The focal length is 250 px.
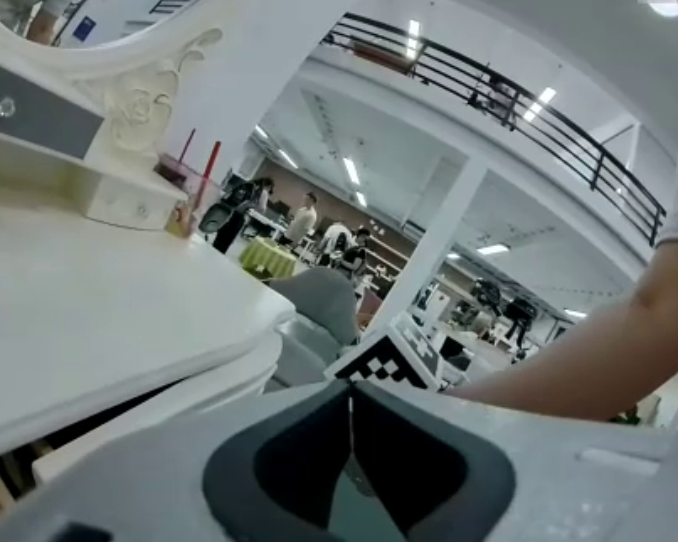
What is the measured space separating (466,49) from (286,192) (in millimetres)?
4068

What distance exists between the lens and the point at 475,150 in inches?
89.90

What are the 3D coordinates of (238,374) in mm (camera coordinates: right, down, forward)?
(-126, 130, 297)

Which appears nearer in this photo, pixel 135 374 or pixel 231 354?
pixel 135 374

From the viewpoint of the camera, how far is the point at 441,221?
242.9cm

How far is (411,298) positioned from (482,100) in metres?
2.547

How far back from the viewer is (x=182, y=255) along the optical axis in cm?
44.1

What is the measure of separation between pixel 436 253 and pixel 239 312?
2.375 metres

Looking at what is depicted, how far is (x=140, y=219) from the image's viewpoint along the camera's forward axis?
390mm

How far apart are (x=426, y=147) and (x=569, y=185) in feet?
5.584

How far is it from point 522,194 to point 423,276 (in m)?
1.443

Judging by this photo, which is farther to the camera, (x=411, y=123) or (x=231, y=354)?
(x=411, y=123)

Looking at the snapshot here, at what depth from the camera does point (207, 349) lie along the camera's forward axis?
26.3cm

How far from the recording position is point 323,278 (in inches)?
50.15

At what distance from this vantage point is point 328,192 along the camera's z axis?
479.7 cm

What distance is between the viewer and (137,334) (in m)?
0.212

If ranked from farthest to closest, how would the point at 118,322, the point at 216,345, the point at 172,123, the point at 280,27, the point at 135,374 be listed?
the point at 280,27, the point at 172,123, the point at 216,345, the point at 118,322, the point at 135,374

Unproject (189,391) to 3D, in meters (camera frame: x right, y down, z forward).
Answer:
(-0.152, 0.123, 0.227)

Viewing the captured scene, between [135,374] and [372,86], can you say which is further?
[372,86]

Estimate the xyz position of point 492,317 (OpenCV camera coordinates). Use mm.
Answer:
(1601, 502, 2400)

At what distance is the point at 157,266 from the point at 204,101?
41.3 centimetres

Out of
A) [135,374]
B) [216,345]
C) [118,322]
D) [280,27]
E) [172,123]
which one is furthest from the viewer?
[280,27]

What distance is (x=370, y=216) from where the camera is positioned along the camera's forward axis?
469.4 cm
